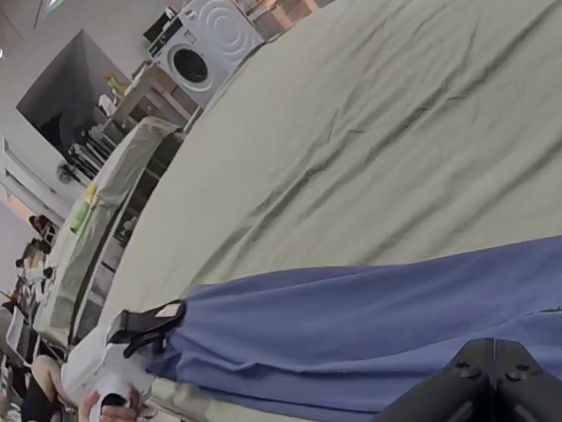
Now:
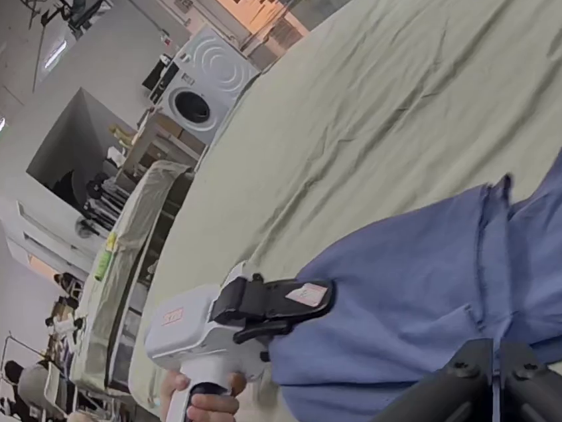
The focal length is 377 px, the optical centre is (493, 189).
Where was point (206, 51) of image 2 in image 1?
[211, 11]
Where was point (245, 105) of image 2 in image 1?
[246, 73]
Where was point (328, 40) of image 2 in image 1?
[342, 19]
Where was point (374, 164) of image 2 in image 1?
[388, 164]
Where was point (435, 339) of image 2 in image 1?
hidden
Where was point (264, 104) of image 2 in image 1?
[267, 75]
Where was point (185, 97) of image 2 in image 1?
[184, 54]
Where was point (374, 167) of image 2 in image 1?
[388, 166]
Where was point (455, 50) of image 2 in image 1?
[486, 53]
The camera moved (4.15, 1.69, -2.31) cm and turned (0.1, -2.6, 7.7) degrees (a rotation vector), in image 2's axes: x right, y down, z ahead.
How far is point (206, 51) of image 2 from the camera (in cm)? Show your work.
Same point in image 1: (211, 11)
Lens distortion: too large to triangulate
Estimated depth ≈ 230.6 cm
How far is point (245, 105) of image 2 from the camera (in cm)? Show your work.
Same point in image 1: (246, 73)
Lens distortion: too large to triangulate
Estimated depth ≈ 107.3 cm
